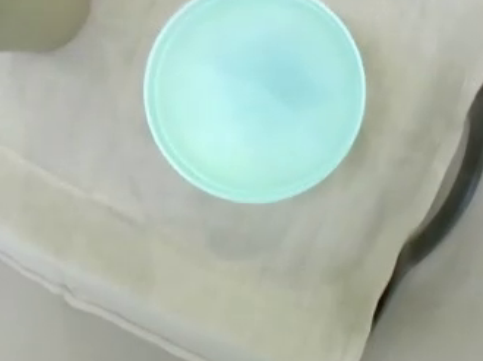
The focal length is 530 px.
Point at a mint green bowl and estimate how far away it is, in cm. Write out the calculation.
Position in the image: (253, 76)
Endpoints: (144, 91), (365, 91)
Apparent size = 365 - 144 = 221 px
Actual size ≈ 11.5 cm
Distance from the camera = focal length * actual size / apparent size = 530 * 11.5 / 221 = 27.6 cm
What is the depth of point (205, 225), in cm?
33.2
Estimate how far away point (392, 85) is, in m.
0.30
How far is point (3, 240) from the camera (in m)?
0.36
